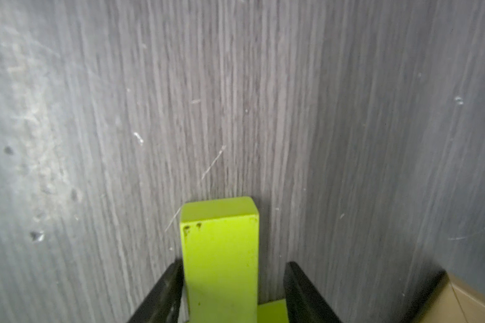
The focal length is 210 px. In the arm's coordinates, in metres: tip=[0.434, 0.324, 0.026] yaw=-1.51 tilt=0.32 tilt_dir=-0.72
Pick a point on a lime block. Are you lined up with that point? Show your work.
Lime block: pixel (220, 249)
Spot straight below the gripper: (239, 272)
Error right in the picture ≈ -0.010 m
Error up in the picture ≈ 0.022 m
Picture right, in the arm's axes = (cos(yaw), sin(yaw)) = (cos(-1.51), sin(-1.51)) = (0.061, -0.998)
Picture up, in the arm's axes = (-sin(yaw), cos(yaw)) = (0.998, 0.061)
Move = error right × picture right + error up × picture up = -0.010 × (0.061, -0.998) + 0.022 × (0.998, 0.061) = (0.021, 0.011) m
Target = tip + move = (0.434, 0.324) + (0.021, 0.011) = (0.455, 0.335) m
Distance to move = √(0.021² + 0.011²) = 0.024 m
Lined up (within 0.02 m)? 0.024 ≥ 0.02, so no
